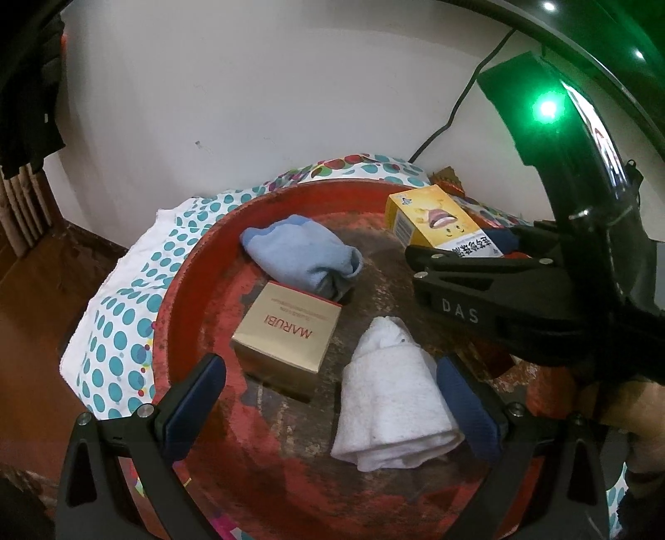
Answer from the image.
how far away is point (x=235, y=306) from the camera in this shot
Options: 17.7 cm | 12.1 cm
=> 17.7 cm
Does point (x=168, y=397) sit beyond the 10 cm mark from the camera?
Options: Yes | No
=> No
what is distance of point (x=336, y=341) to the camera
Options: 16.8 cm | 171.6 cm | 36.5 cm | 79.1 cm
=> 16.8 cm
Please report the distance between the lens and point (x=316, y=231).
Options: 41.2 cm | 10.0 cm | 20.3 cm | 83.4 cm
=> 20.3 cm
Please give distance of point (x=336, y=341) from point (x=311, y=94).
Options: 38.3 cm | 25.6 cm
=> 38.3 cm
